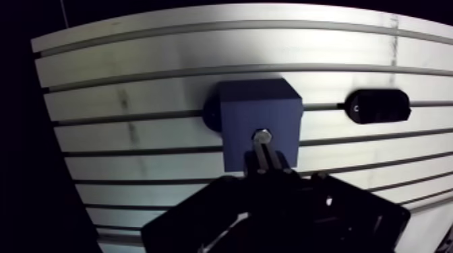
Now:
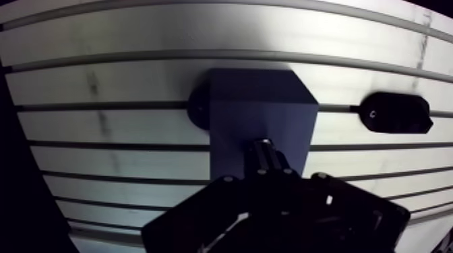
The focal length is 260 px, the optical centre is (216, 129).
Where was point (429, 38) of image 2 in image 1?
[398, 38]
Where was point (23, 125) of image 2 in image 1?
[59, 139]
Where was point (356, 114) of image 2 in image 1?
[343, 110]
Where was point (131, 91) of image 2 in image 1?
[156, 104]
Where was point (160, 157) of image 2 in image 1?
[181, 160]
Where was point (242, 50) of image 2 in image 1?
[243, 66]
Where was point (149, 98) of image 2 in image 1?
[171, 109]
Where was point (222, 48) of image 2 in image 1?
[227, 64]
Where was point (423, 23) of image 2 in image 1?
[390, 26]
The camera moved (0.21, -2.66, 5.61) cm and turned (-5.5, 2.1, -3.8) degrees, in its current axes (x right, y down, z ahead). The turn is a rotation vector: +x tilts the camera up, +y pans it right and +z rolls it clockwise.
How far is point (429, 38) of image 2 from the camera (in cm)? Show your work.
Match in image 1: (398, 38)
Lens distortion: too large to triangulate
Depth ≈ 19.8 cm
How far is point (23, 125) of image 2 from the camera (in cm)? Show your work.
Match in image 1: (59, 139)
Lens distortion: too large to triangulate
Depth ≈ 25.6 cm
